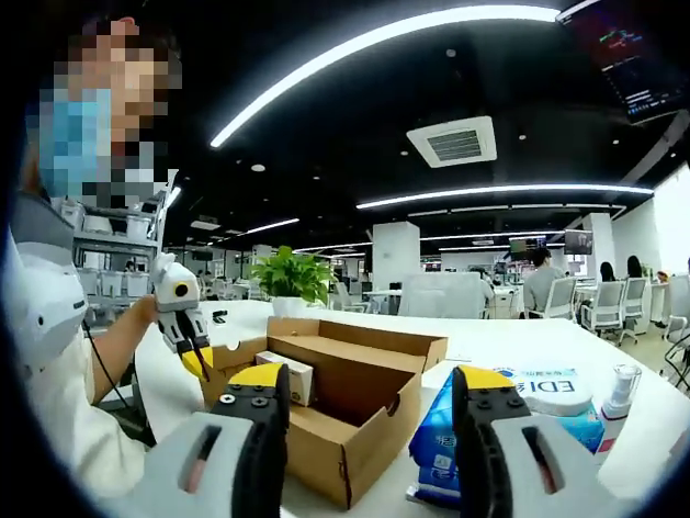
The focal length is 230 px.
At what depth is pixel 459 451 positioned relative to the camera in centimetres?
5.7

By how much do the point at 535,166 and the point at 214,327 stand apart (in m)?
4.02

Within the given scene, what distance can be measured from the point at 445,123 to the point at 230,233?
5434 millimetres

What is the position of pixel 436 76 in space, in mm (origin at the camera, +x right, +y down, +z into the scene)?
(779, -1674, 1488)

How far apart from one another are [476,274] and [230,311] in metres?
1.43

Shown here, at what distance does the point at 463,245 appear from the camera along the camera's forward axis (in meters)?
5.01

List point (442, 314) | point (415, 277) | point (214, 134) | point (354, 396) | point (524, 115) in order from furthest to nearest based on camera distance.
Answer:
point (214, 134) → point (524, 115) → point (415, 277) → point (442, 314) → point (354, 396)

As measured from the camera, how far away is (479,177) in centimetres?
305.5

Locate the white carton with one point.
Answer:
(302, 384)

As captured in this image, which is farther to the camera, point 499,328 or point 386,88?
point 386,88

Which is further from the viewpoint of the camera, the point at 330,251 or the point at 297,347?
the point at 330,251

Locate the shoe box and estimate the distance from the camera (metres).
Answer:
(345, 402), 0.291 metres

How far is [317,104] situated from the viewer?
205.7 centimetres

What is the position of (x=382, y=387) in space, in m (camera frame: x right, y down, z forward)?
(0.046, 0.167, 0.264)

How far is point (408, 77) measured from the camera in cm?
157.6

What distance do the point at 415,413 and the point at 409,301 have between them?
108.7 centimetres

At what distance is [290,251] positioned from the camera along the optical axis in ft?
3.04

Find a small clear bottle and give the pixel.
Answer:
(619, 389)

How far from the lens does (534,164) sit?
230.5 cm

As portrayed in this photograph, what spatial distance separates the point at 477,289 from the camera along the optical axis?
1.07m

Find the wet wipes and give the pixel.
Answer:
(439,448)
